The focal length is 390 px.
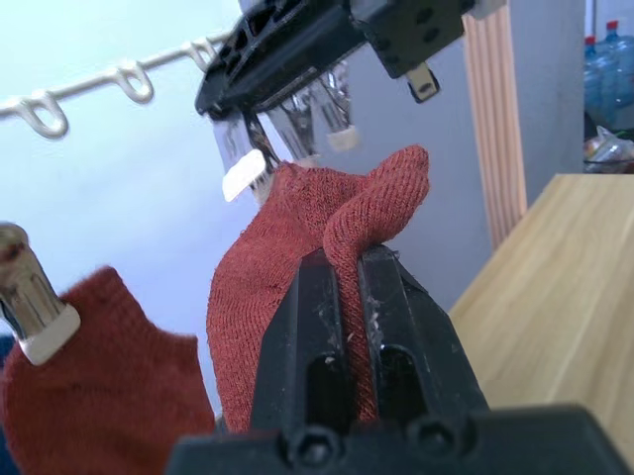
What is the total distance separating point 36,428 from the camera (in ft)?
0.488

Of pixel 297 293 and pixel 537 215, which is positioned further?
pixel 537 215

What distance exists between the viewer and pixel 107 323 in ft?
0.554

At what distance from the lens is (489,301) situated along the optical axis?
355 millimetres

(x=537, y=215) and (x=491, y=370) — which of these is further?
(x=537, y=215)

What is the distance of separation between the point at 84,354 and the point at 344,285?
5.39 inches

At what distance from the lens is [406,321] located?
2.64 inches

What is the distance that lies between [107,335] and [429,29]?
0.568ft

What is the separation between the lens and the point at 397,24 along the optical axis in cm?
11.6

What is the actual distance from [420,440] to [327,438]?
1.2 cm

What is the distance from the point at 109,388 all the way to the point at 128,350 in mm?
17

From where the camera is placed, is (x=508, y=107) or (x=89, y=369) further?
(x=508, y=107)

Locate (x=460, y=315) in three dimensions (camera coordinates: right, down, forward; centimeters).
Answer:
(13.0, 7.4, 35.4)

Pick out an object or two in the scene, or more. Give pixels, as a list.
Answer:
- clip [296,130]

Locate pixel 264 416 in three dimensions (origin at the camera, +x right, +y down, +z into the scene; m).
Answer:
(-0.008, 0.028, 0.060)

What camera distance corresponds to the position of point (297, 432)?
54 mm

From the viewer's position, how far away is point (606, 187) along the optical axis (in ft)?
1.455

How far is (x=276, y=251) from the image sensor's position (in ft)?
0.389
